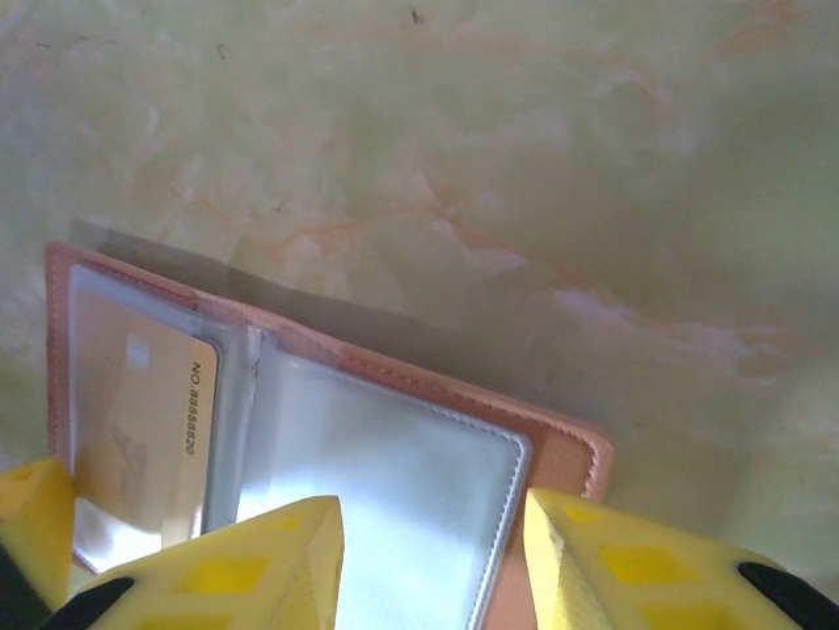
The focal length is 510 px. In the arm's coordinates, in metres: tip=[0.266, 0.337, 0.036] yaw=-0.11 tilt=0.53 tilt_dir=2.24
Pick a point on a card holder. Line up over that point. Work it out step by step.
Card holder: at (564, 453)
Spot straight below the gripper: (468, 476)
Offset right in the image ≈ 0.020 m
Offset up in the image ≈ 0.006 m
Image right, in the arm's axes = (cos(yaw), sin(yaw)) = (cos(-0.11), sin(-0.11)) = (0.994, -0.110)
Image up, in the arm's axes = (-sin(yaw), cos(yaw)) = (0.110, 0.994)
Move = offset right * image right + offset up * image up = 0.020 * (0.994, -0.110) + 0.006 * (0.110, 0.994) = (0.021, 0.004) m
New position = tip + move = (0.266, 0.337) + (0.021, 0.004) = (0.287, 0.341) m
Length of the move = sqrt(0.021^2 + 0.004^2) = 0.021 m
Lined up before the move (within 0.02 m)? 0.021 >= 0.02, so no
